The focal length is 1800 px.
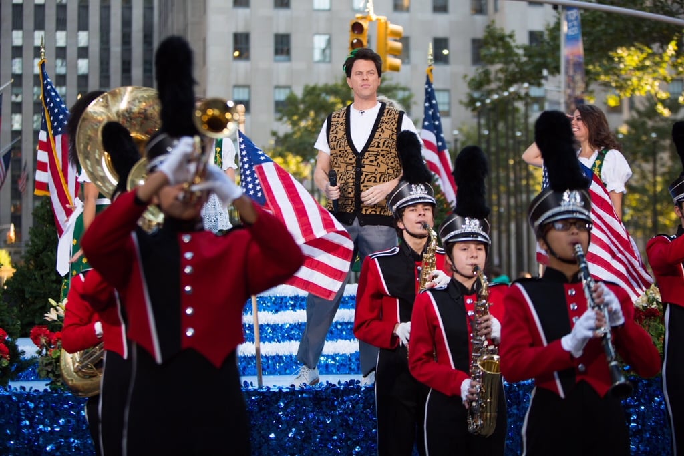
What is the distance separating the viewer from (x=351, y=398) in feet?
44.7

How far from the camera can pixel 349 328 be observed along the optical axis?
1800 centimetres

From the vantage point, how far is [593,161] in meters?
15.3

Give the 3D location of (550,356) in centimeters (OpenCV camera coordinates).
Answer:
(92, 57, 795)

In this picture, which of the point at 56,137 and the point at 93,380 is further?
the point at 56,137

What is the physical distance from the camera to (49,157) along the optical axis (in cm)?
2043

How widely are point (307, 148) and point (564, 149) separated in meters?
63.4

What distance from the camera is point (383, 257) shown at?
37.8ft

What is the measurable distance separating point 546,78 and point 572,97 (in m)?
17.9

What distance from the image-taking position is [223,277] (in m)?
7.49

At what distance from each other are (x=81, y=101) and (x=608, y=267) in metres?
4.80

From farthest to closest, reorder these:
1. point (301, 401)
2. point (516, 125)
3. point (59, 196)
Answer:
point (516, 125) > point (59, 196) > point (301, 401)

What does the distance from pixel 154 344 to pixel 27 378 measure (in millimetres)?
9688

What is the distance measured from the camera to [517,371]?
322 inches

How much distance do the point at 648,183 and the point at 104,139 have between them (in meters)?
55.7

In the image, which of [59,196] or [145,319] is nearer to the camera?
[145,319]

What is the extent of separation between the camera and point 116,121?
9.50 m

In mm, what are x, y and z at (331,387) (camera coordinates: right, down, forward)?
(-79, 1212, 13658)

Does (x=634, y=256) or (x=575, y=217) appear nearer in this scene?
(x=575, y=217)

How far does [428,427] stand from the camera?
10147 millimetres

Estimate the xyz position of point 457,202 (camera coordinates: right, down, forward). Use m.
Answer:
(0.66, -0.15, 10.31)

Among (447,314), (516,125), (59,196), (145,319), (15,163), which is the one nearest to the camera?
(145,319)

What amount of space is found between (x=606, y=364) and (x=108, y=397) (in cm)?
263
